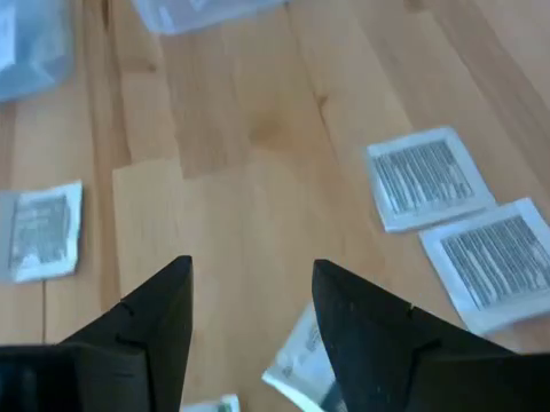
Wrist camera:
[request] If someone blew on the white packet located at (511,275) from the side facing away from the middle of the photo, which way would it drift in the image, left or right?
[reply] Left
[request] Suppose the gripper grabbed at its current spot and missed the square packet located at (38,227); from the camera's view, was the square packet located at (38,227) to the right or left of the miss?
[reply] Left
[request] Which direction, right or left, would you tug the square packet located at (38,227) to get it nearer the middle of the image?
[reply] Right
